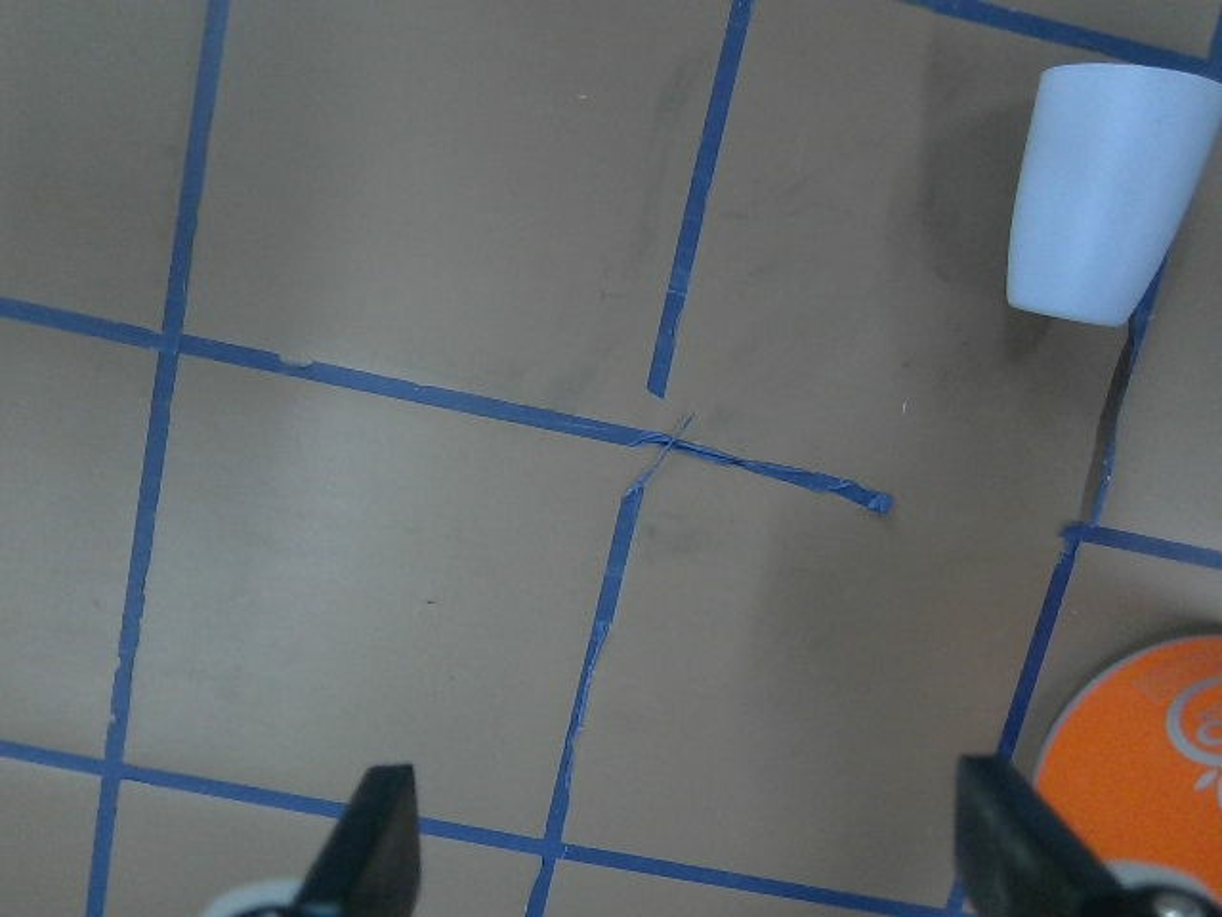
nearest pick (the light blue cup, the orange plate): the light blue cup
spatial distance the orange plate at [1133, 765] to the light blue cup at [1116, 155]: 309 mm
